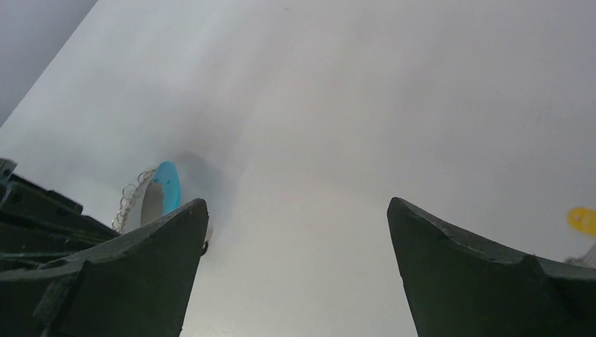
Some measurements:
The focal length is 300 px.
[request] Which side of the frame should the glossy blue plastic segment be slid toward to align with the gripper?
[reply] right
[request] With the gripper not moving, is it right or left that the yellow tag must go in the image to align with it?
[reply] left
